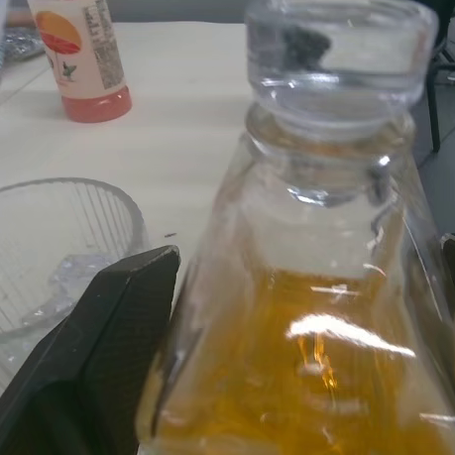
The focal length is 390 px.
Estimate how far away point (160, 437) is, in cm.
6.8
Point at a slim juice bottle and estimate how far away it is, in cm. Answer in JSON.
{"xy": [86, 51], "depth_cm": 33.6}
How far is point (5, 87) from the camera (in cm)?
43.0
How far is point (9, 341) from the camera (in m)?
0.095
